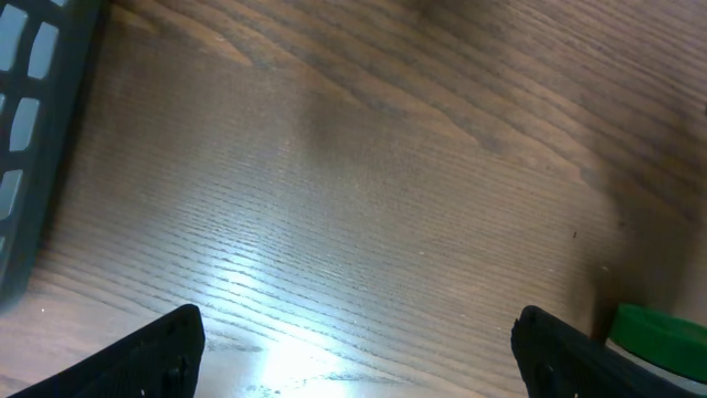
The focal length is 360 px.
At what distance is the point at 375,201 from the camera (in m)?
0.25

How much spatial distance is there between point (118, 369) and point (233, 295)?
187 millimetres

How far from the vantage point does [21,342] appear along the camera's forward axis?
0.771 feet

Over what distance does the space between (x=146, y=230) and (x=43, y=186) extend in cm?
6.3

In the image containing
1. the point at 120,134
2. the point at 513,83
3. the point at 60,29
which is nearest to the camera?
the point at 60,29

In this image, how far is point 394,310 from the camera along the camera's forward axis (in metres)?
0.26

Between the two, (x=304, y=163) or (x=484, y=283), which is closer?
(x=304, y=163)

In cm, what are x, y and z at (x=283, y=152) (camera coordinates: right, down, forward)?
(-4.8, -3.1, 23.7)

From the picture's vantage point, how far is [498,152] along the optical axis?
253 millimetres

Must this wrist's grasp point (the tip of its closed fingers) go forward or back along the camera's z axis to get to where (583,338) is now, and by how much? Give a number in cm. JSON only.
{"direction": "back", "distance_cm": 2.2}

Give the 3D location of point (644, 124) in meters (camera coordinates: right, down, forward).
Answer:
(0.212, -0.055, 0.262)

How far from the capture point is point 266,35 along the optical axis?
22.7cm

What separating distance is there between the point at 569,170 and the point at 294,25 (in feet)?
0.71

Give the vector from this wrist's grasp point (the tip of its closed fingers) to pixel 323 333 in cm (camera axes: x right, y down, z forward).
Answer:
(-2.3, 6.2, 16.0)

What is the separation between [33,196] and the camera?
0.698 feet

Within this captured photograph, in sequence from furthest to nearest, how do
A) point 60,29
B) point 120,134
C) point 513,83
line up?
point 513,83 → point 120,134 → point 60,29

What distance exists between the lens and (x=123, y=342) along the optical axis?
2.87 inches

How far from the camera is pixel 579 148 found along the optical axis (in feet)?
0.85

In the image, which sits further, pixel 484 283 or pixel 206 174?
pixel 484 283

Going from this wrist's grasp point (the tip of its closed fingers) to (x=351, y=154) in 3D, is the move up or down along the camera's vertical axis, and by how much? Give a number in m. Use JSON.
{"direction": "up", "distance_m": 0.064}

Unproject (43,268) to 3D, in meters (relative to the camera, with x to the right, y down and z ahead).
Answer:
(-0.203, 0.044, 0.231)

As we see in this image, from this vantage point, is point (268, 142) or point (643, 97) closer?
point (268, 142)

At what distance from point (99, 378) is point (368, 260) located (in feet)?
0.65

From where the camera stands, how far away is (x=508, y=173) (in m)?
0.26

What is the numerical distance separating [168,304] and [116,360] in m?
0.20

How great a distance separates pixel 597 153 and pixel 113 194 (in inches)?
13.22

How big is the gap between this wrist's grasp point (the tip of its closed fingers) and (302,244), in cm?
15.5
